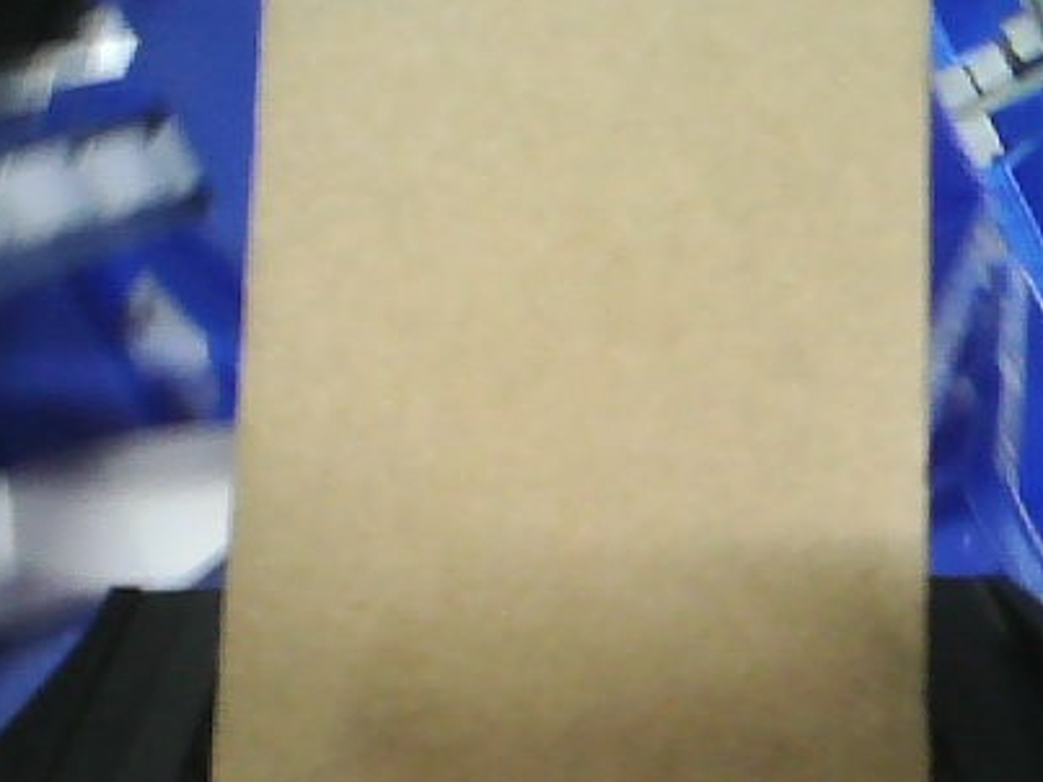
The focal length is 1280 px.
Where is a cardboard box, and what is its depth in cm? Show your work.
Pixel: (583, 366)
Edge pixels: (247, 362), (927, 362)
Size in pixels = 927 - 247 = 680 px
Physical size ≈ 5.0 cm
Distance = focal length * physical size / size in pixels = 1280 * 5.0 / 680 = 9.4 cm
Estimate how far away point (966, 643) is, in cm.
9.3
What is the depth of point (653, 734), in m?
0.09
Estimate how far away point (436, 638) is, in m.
0.09
